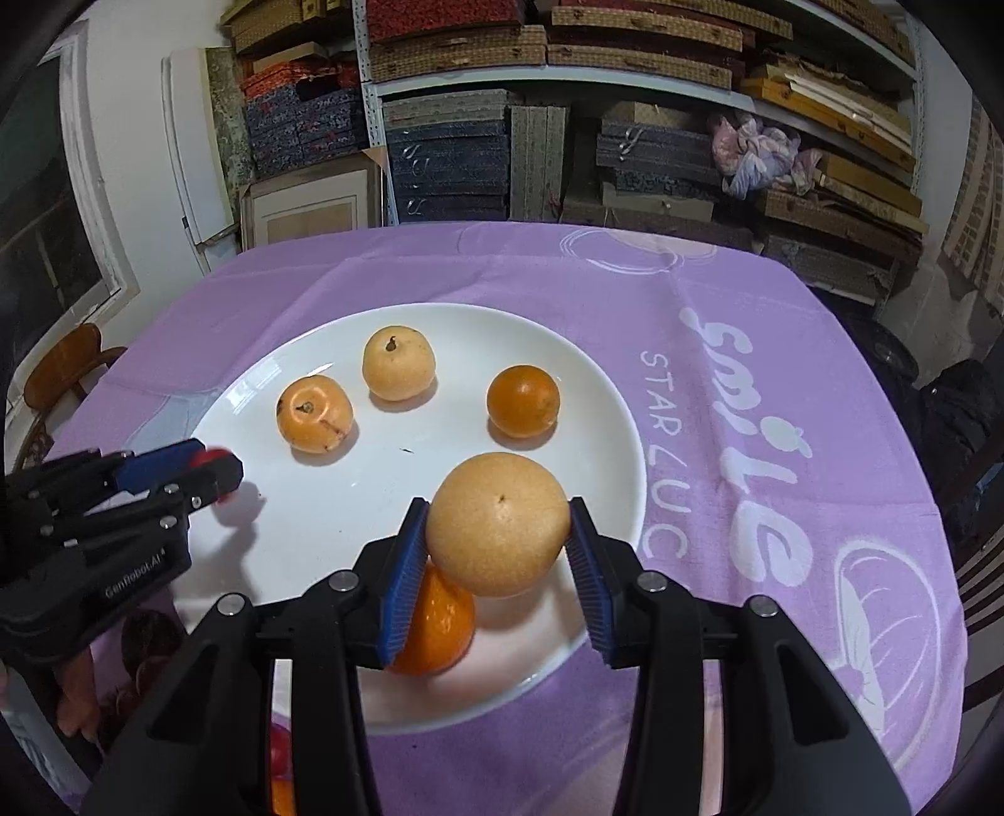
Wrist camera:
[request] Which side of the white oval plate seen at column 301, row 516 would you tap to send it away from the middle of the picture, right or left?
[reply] right
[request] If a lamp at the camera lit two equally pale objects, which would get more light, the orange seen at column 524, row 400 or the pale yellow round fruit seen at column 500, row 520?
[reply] the pale yellow round fruit
